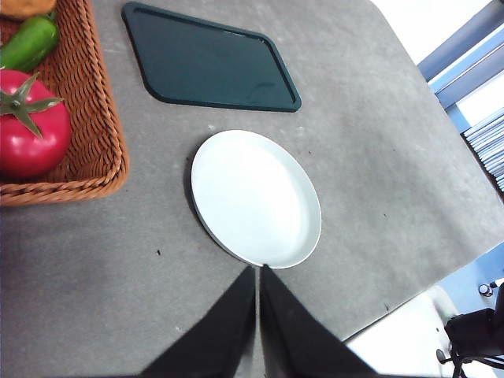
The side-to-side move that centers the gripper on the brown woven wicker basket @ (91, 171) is 14 centimetres left.
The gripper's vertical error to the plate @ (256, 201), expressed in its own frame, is 10 centimetres down.
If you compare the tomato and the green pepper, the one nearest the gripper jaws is the tomato.
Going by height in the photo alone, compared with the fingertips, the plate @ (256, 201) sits higher.
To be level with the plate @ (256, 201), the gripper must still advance 31 centimetres.
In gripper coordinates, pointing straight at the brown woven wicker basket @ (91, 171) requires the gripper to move down.
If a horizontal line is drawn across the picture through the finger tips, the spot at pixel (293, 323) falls below it.
